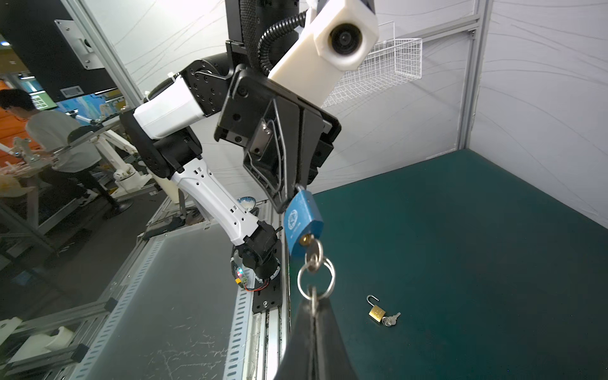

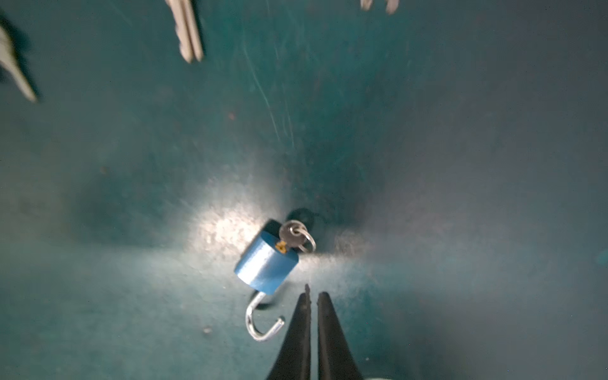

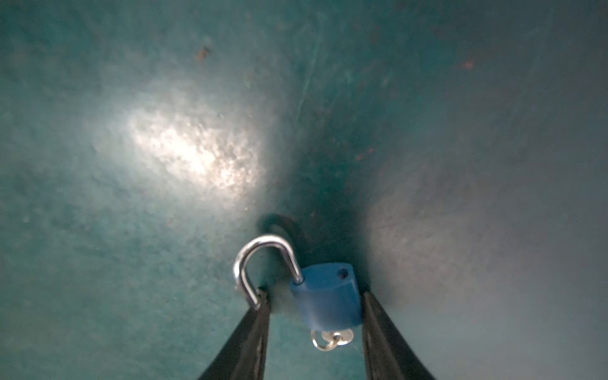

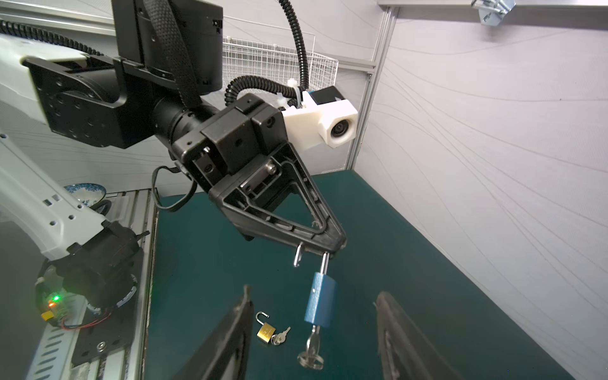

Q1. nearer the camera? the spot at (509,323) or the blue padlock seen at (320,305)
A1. the blue padlock seen at (320,305)

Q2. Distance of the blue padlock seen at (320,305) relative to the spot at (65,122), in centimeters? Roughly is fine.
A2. Approximately 22 cm.

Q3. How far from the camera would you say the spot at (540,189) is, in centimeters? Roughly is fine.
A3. Maybe 45 cm.

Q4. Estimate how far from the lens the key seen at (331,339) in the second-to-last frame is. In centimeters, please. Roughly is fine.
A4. Approximately 10 cm.

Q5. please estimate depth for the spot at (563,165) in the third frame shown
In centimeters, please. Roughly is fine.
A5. That's 7 cm.

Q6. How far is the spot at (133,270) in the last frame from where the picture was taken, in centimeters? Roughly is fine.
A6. Around 44 cm.

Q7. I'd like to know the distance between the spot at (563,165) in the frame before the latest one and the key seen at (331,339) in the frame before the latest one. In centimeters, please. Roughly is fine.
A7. Looks like 11 cm.

